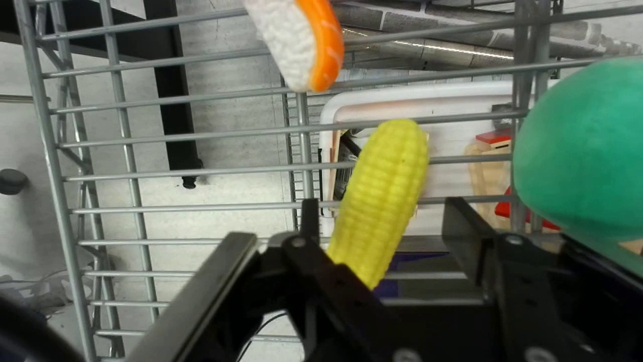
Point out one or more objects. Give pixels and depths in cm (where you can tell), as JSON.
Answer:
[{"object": "bright-yellow ridged corn-like bar", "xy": [379, 201], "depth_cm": 15.2}, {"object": "wire shelf", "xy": [52, 156]}]

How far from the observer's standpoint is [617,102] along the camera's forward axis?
0.371ft

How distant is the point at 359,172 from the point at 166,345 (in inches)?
3.93

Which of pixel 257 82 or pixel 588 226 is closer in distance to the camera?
pixel 588 226

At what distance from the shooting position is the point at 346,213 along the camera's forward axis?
160 millimetres

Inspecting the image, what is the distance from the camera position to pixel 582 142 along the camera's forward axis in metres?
0.118

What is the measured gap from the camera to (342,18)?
67.9cm

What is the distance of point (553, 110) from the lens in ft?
0.422

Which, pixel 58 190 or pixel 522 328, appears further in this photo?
pixel 58 190

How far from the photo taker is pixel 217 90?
3.005 ft

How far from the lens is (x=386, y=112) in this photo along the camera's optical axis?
57.4 centimetres

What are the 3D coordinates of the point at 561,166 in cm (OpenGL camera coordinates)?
(8.1, 0.5, -12.5)

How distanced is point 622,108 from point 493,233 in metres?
0.056

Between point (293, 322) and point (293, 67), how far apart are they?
0.357 feet

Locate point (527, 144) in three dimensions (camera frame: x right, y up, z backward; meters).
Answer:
(0.077, 0.014, -0.138)

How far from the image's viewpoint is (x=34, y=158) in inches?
41.16

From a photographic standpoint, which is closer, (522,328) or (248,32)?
(522,328)

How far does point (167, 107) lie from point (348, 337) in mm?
887
